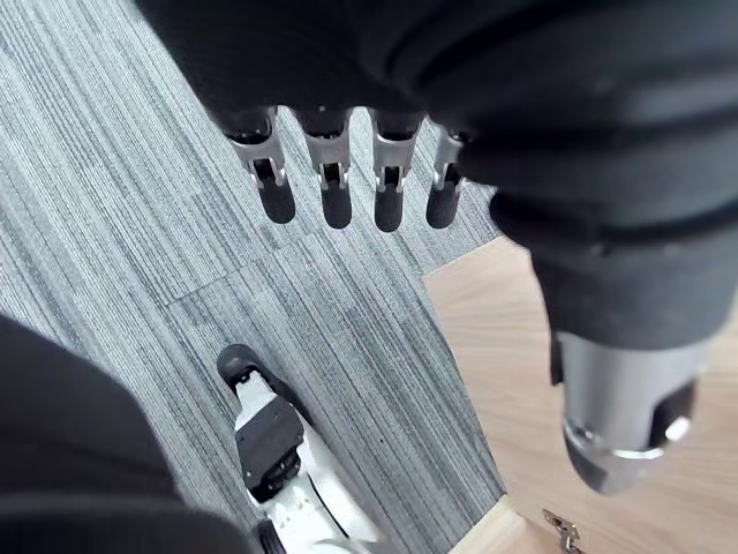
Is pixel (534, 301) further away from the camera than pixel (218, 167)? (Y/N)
N
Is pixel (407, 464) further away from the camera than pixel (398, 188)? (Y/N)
Y
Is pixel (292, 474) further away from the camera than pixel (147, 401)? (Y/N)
N
